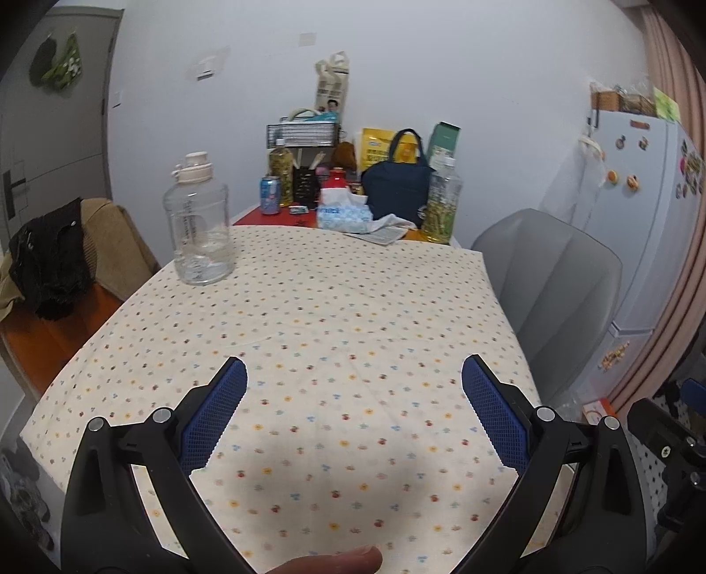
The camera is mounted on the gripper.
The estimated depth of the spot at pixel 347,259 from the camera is 22 inches.
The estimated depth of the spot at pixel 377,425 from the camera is 10 inches.
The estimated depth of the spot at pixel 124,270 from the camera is 18 inches.
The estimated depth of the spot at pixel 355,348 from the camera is 14 inches.
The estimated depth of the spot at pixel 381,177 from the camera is 29 inches.
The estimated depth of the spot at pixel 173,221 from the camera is 15 inches.
